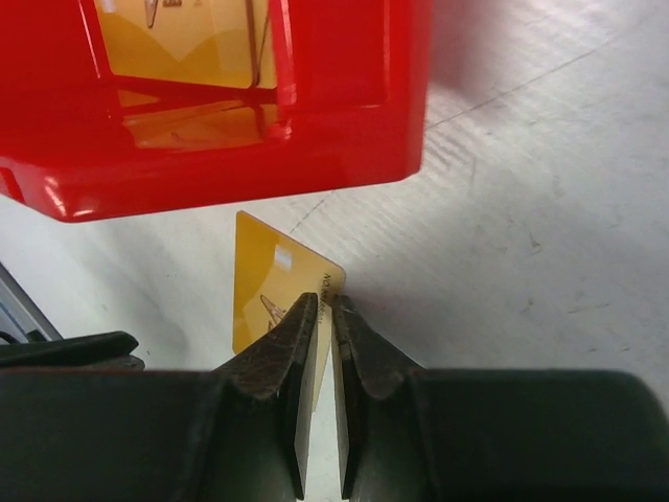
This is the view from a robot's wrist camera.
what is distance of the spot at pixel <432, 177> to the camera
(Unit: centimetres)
It's about 11.0 cm away.

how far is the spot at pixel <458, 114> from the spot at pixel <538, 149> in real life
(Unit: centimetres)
roughly 2.0 cm

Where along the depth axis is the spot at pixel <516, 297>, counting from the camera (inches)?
About 4.3 in.

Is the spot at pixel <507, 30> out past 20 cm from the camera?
no

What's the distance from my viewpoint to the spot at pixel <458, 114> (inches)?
About 3.9 in.

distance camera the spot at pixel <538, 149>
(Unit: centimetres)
It's roughly 9.2 cm from the lens.

